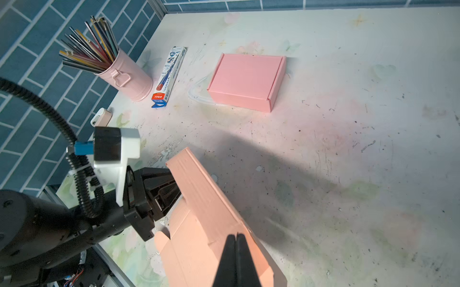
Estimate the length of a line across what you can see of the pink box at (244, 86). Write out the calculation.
Actual span ≈ 11.1 cm
Edge pixels: (241, 106), (251, 55)
Apparent span = sqrt((251 - 241)^2 + (106 - 55)^2) = 52 px
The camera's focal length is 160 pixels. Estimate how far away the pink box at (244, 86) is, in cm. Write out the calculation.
Depth = focal length * actual span / apparent span = 160 * 11.1 / 52 = 34.2 cm
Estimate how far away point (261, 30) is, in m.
0.44
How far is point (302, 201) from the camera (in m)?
0.28
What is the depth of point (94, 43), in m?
0.41
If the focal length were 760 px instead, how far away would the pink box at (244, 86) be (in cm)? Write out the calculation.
Depth = focal length * actual span / apparent span = 760 * 11.1 / 52 = 162.2 cm
